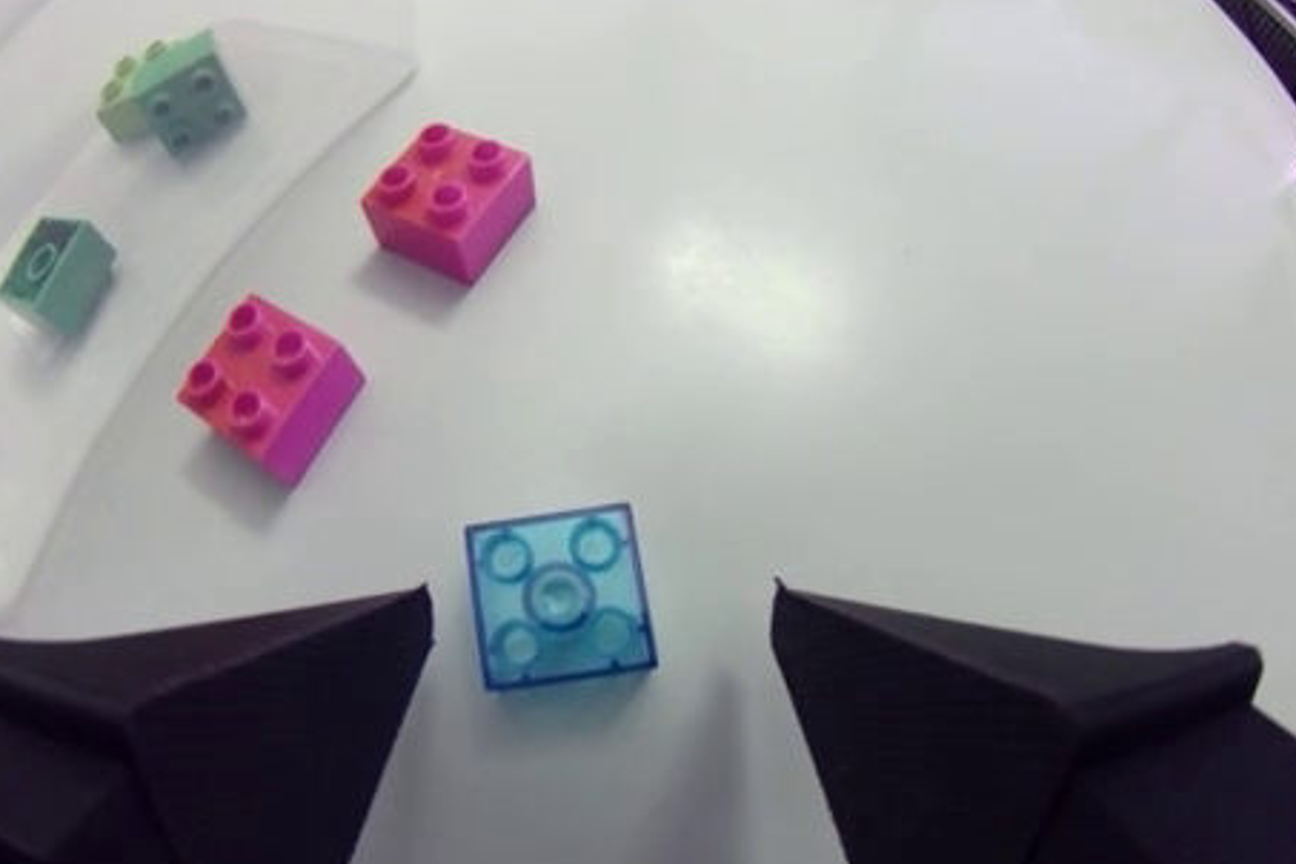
Comparing how far the green brick seen at column 190, row 101 and the translucent blue brick seen at column 553, row 565 are from the camera, the nearer is the translucent blue brick.
The translucent blue brick seen at column 553, row 565 is approximately 3 cm in width.
